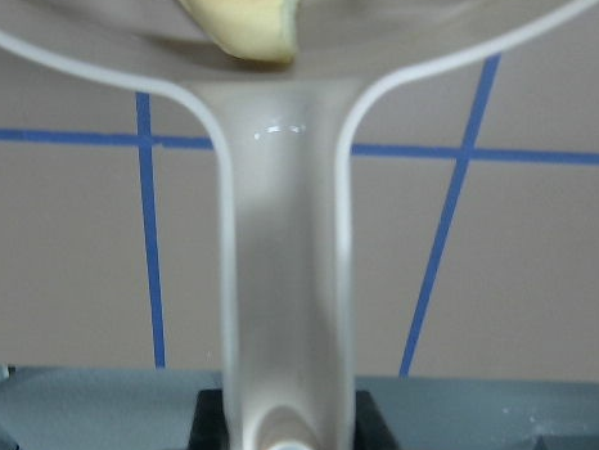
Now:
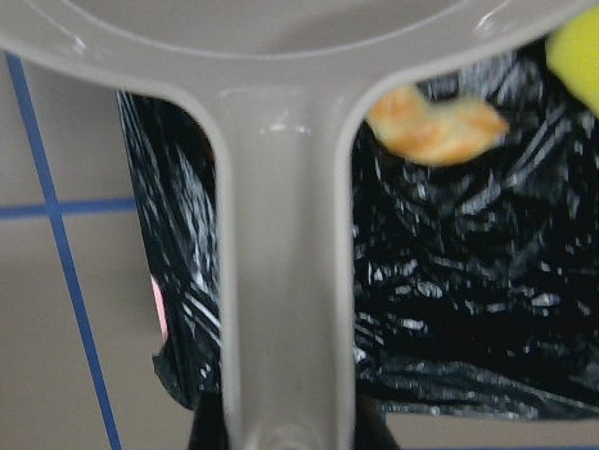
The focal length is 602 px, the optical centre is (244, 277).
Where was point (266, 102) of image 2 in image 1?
moved
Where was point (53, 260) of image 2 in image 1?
out of view
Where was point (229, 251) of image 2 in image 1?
moved
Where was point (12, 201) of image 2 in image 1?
out of view
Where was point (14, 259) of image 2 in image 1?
out of view
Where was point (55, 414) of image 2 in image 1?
out of view
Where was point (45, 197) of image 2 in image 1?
out of view
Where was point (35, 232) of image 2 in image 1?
out of view
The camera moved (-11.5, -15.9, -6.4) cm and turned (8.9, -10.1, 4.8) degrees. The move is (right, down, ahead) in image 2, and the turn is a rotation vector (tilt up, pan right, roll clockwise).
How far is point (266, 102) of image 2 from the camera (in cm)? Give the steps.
Match in image 1: it moved, so can't triangulate
Depth by eye: about 14.8 cm
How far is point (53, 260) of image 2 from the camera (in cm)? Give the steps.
Match in image 1: out of view, so can't triangulate
Depth by eye: about 46.9 cm
